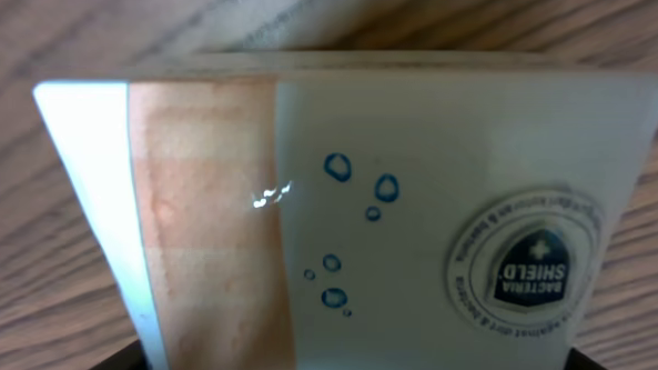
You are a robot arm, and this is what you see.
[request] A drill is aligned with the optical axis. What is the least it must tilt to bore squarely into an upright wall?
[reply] 67°
